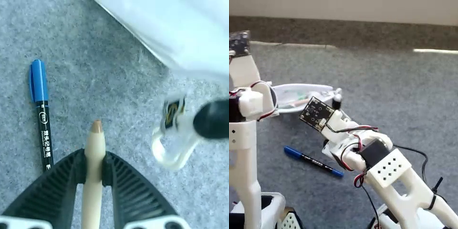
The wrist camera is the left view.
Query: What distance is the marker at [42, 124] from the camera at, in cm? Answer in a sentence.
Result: The estimated depth of the marker at [42, 124] from the camera is 19.5 centimeters.
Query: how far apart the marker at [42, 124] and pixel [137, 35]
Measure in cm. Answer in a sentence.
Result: Pixel [137, 35] lies at a distance from the marker at [42, 124] of about 14.0 centimeters.
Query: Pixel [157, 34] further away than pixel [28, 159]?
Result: Yes
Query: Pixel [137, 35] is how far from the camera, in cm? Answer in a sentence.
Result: Pixel [137, 35] lies at roughly 24.0 centimeters from the camera.
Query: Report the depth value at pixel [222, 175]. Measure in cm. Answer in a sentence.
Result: Looking through the camera, pixel [222, 175] is about 24.1 centimeters away.
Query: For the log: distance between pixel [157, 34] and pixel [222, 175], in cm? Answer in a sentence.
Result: distance from pixel [157, 34] to pixel [222, 175] is roughly 17.3 centimeters
